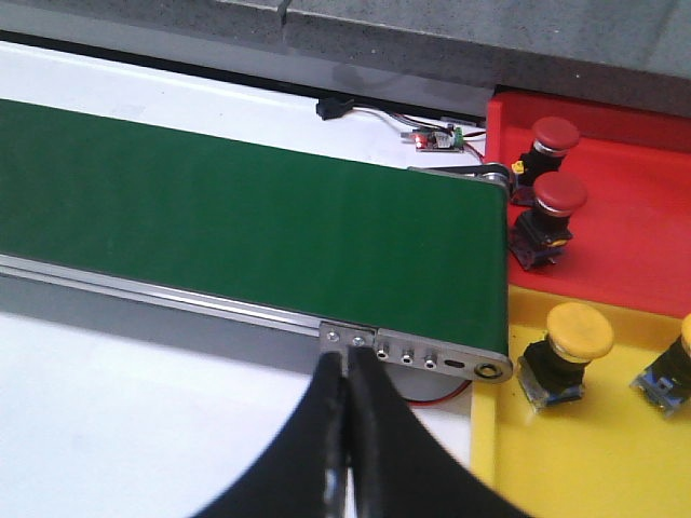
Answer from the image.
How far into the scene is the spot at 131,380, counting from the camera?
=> Approx. 358 millimeters
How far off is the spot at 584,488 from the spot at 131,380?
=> Approx. 294 millimeters
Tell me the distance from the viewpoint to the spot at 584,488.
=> Approx. 321 millimeters
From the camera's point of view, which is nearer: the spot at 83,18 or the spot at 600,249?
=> The spot at 600,249
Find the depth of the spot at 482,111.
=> Approx. 565 millimeters
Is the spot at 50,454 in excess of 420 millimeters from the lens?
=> No
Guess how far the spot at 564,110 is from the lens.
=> Approx. 528 millimeters
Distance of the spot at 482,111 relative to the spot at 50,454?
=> Approx. 485 millimeters
